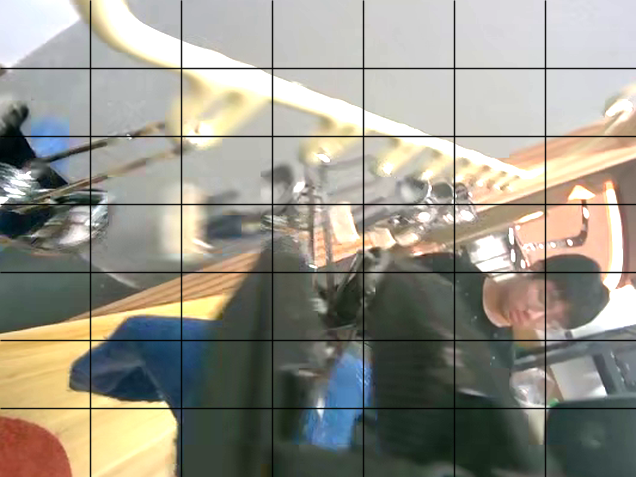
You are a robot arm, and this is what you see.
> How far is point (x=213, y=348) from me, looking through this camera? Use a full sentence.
The depth of point (x=213, y=348) is 7.5 centimetres.
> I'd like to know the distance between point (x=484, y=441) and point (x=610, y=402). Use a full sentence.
Going straight from point (x=484, y=441) to point (x=610, y=402) covers 14.6 centimetres.
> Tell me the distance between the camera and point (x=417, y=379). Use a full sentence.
Point (x=417, y=379) appears at a camera distance of 7.5 centimetres.
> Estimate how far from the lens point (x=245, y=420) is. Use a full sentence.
The camera is separated from point (x=245, y=420) by 6.4 centimetres.
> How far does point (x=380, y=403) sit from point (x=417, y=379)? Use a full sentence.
The 3D distance between point (x=417, y=379) and point (x=380, y=403) comes to 0.8 centimetres.
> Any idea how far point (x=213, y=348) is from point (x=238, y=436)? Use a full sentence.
The distance from point (x=213, y=348) to point (x=238, y=436) is 1.6 centimetres.
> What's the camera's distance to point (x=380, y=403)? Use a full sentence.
The photo places point (x=380, y=403) at a depth of 7.9 centimetres.
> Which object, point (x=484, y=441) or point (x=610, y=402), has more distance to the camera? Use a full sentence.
Comparing point (x=610, y=402) and point (x=484, y=441), the more distant object is point (x=610, y=402).
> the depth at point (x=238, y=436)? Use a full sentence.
Seen from the camera, point (x=238, y=436) lies at a depth of 6.2 centimetres.
